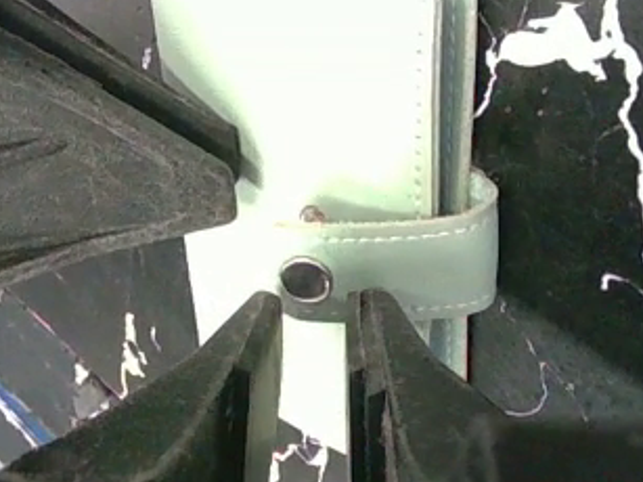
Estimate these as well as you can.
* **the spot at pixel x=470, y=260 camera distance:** 14.8 centimeters
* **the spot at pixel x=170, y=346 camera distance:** 25.6 centimeters
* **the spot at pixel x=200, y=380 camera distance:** 10.4 centimeters
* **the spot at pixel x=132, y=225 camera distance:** 15.8 centimeters
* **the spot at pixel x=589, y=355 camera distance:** 15.4 centimeters
